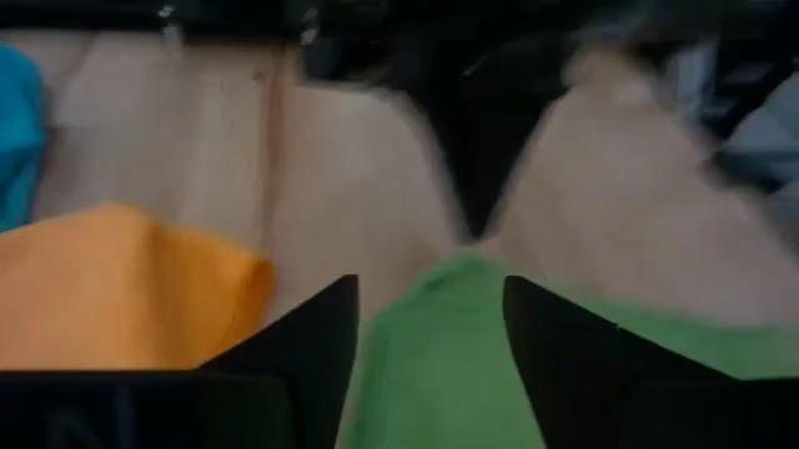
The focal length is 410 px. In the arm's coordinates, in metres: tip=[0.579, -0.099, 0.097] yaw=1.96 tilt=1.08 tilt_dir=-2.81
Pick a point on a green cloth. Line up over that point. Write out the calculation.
Green cloth: pixel (442, 398)
Going straight down, the gripper lands at: (408, 404)
Gap right in the image ≈ 0.015 m
Gap up in the image ≈ 0.003 m
Image right, in the arm's axes = (cos(yaw), sin(yaw)) = (cos(1.96), sin(1.96)) = (-0.379, 0.925)
Image up, in the arm's axes = (-sin(yaw), cos(yaw)) = (-0.925, -0.379)
Move = gap right × image right + gap up × image up = 0.015 × (-0.379, 0.925) + 0.003 × (-0.925, -0.379) = (-0.008, 0.013) m
Target = tip + move = (0.579, -0.099) + (-0.008, 0.013) = (0.571, -0.086) m
Length of the move = √((-0.008)² + 0.013²) = 0.015 m
Lined up already (within 0.02 m)? 0.015 < 0.02, so yes
